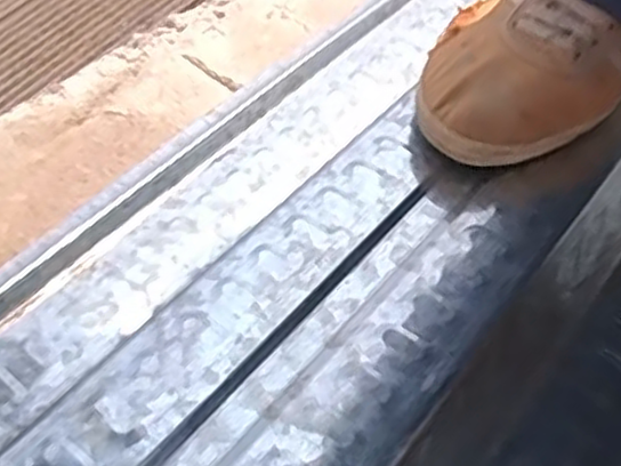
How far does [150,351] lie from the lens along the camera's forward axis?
36.8 centimetres

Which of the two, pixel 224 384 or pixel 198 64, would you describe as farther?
pixel 198 64

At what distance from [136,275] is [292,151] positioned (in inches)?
5.29

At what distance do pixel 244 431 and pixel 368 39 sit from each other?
35.0cm

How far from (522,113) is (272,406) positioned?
20.5 cm

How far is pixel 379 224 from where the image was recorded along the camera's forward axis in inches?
16.60

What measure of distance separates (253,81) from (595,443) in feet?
1.044

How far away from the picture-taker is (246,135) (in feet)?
1.737

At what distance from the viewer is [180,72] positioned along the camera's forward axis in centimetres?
56.6

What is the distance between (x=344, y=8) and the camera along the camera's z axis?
632mm

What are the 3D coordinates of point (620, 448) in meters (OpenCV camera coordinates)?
(0.152, 0.103, 0.404)

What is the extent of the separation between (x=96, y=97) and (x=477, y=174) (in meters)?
0.271

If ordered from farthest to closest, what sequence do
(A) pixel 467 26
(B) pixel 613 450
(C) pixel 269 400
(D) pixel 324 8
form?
1. (D) pixel 324 8
2. (A) pixel 467 26
3. (B) pixel 613 450
4. (C) pixel 269 400

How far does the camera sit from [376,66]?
1.905 feet

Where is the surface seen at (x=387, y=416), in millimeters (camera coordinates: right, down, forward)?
(33, 76, 348)

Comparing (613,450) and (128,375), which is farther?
(613,450)

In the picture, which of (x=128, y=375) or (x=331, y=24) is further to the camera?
(x=331, y=24)

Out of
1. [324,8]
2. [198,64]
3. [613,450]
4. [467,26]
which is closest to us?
[613,450]

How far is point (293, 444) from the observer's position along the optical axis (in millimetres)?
341

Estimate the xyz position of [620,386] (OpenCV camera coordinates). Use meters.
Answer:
(0.161, 0.078, 0.426)

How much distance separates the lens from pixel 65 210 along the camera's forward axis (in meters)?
0.487

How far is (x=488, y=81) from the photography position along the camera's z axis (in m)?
0.434

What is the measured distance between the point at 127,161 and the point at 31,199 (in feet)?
0.211
